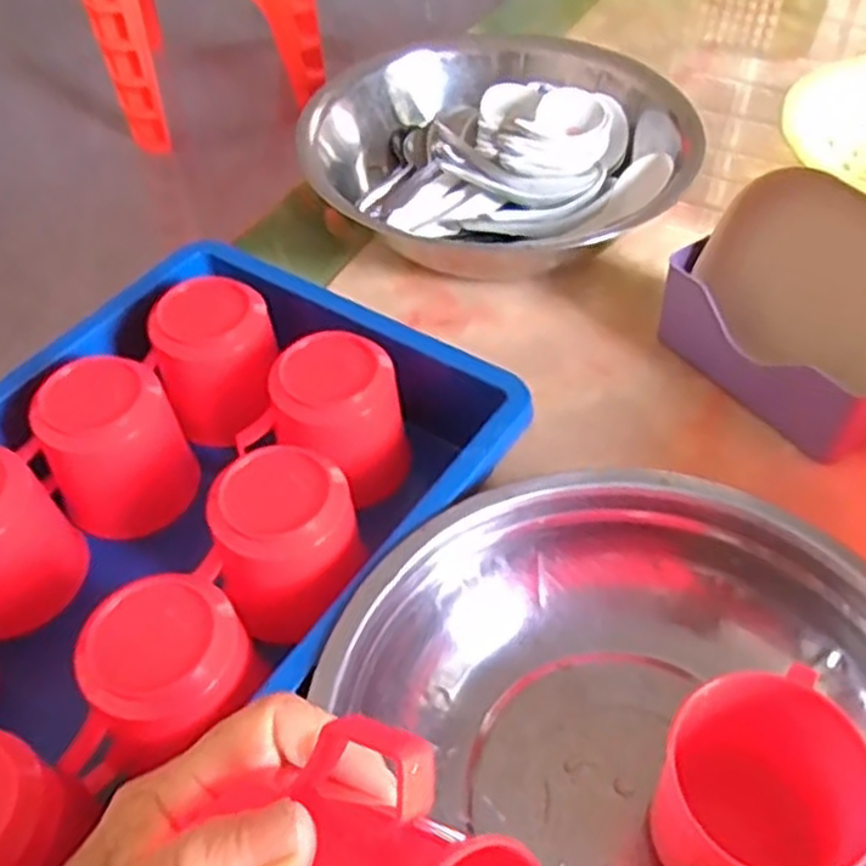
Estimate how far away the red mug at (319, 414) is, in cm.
46.9
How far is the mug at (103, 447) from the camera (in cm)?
45.9
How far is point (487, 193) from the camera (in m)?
0.59
